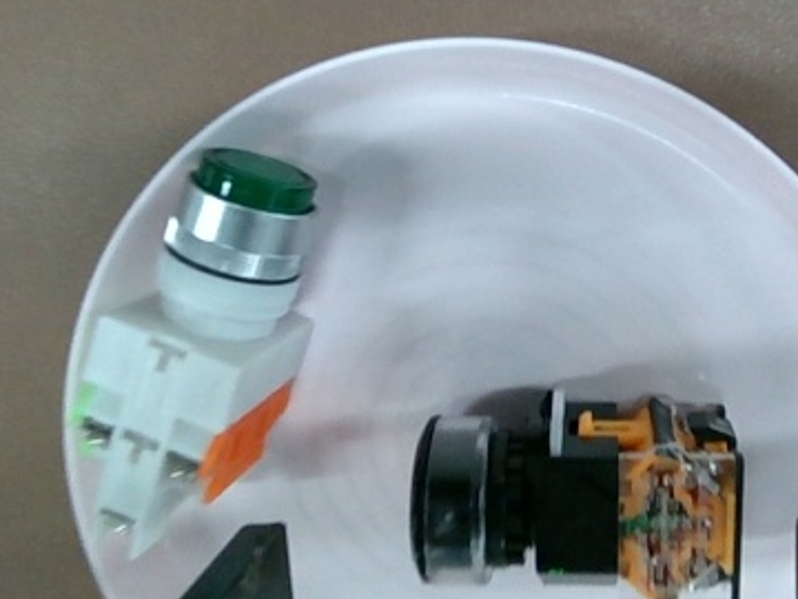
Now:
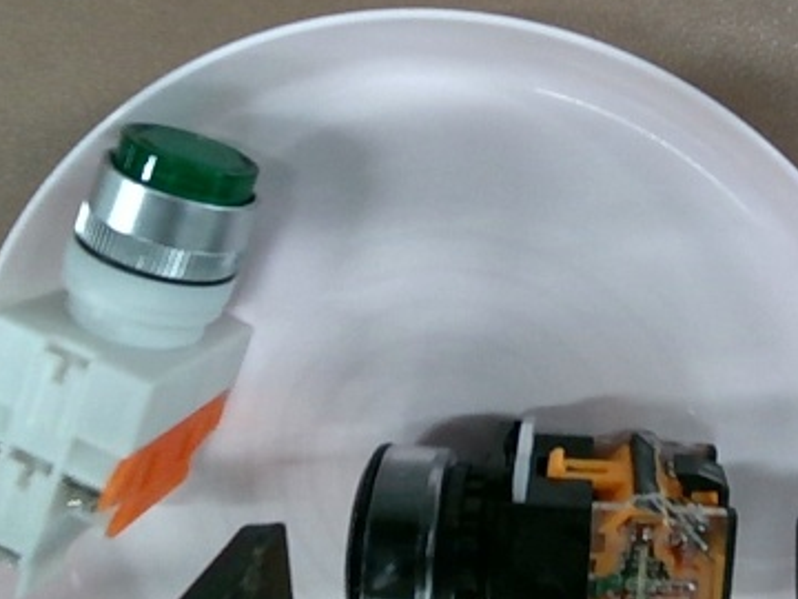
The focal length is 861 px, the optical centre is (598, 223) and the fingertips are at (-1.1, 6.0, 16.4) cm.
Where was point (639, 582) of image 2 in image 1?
[662, 520]
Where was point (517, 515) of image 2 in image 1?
[554, 469]
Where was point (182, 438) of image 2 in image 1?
[260, 418]
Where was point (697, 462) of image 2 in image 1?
[708, 418]
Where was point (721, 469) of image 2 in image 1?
[729, 423]
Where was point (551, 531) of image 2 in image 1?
[585, 482]
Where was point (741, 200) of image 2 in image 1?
[736, 190]
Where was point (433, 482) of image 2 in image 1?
[480, 446]
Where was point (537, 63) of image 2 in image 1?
[552, 79]
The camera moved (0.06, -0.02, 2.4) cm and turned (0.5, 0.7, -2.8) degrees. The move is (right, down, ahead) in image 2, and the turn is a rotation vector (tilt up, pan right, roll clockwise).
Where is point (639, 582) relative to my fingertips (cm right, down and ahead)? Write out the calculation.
Match in image 1: (662, 520)
Lens distortion: small
Corrected for the turn = (662, 520) rotated by (-0.5, -0.7, 2.8) degrees = (637, 531)
Shift in y = 531 - 582 = -51 px
Pixels from centre = 531 - 223 = 308 px
Depth = (focal length · move down - pixels from centre · move ahead) / shift = (861 · (-0.02) - 308 · 2.4) / (-51) = (-17.22 - 739.2) / (-51) = -756.42 / (-51) = 14.8 cm
Right of the camera = (x - centre x) · depth / focal length = (639 - 598) · 14.8 / 861 = 0.7 cm
Down from the camera = (y - centre y) · depth / focal length = (582 - 223) · 14.8 / 861 = 6.2 cm
Offset = (right, down, depth) - fingertips = (0.7, 6.2, 14.8) - (-1.1, 6.0, 16.4) = (1.8, 0.2, -1.6) cm
Would the fingertips close on that exact spot? yes
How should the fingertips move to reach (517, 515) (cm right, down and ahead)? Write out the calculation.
Match in image 1: (554, 469)
Lens distortion: small
Corrected for the turn = (554, 469) rotated by (-0.5, -0.7, 2.8) degrees = (531, 475)
Shift in y = 475 - 515 = -40 px
Pixels from centre = 475 - 223 = 252 px
Depth = (focal length · move down - pixels from centre · move ahead) / shift = (861 · (-0.02) - 252 · 2.4) / (-40) = (-17.22 - 604.8) / (-40) = -622.02 / (-40) = 15.6 cm
Right of the camera = (x - centre x) · depth / focal length = (517 - 598) · 15.6 / 861 = -1.5 cm
Down from the camera = (y - centre y) · depth / focal length = (515 - 223) · 15.6 / 861 = 5.3 cm
Offset = (right, down, depth) - fingertips = (-1.5, 5.3, 15.6) - (-1.1, 6.0, 16.4) = (-0.4, -0.7, -0.8) cm
Would the fingertips close on that exact spot? yes
